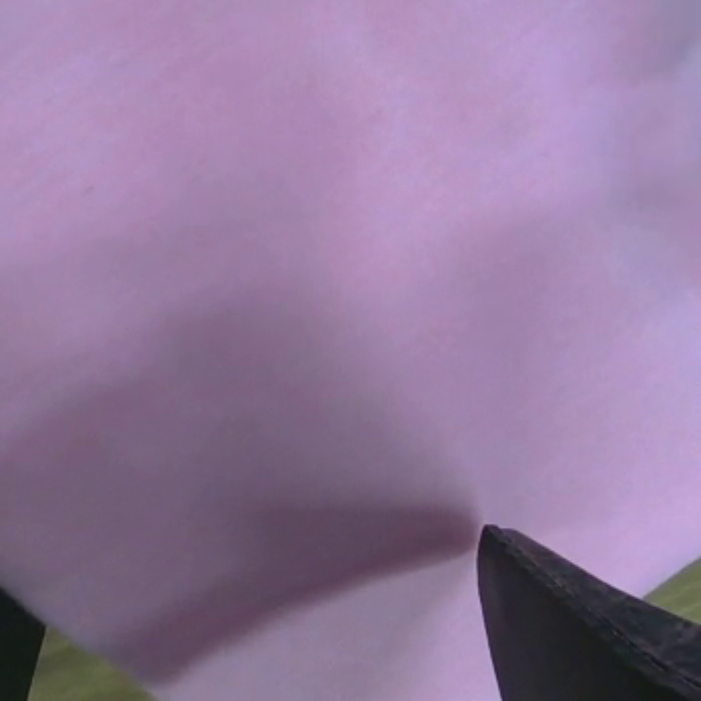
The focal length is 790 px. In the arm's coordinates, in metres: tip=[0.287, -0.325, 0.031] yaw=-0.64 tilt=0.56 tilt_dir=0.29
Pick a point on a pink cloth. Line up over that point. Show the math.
Pink cloth: at (179, 294)
Where the gripper would land: (264, 542)
Offset right in the picture ≈ -0.013 m
Offset up in the picture ≈ 0.050 m
Picture right, in the arm's axes = (cos(yaw), sin(yaw)) = (cos(-0.64), sin(-0.64)) = (0.802, -0.597)
Picture up, in the arm's axes = (-sin(yaw), cos(yaw)) = (0.597, 0.802)
Move = offset right × picture right + offset up × picture up = -0.013 × (0.802, -0.597) + 0.050 × (0.597, 0.802) = (0.019, 0.048) m
Goal = tip + move = (0.287, -0.325) + (0.019, 0.048) = (0.306, -0.277) m
Length of the move = √(0.019² + 0.048²) = 0.052 m
Lined up before the move (within 0.02 m)? 0.052 ≥ 0.02, so no
